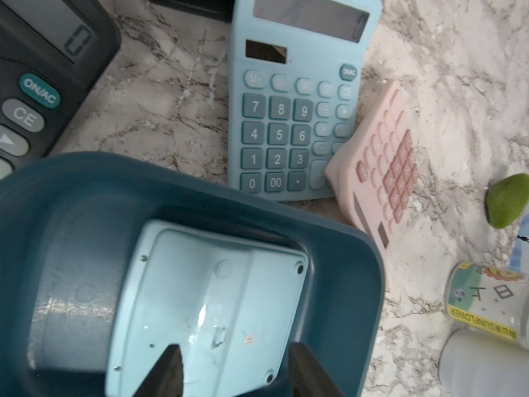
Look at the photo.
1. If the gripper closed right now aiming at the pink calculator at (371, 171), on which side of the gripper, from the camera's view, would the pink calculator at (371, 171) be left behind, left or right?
right
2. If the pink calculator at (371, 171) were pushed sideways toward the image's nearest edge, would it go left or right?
right
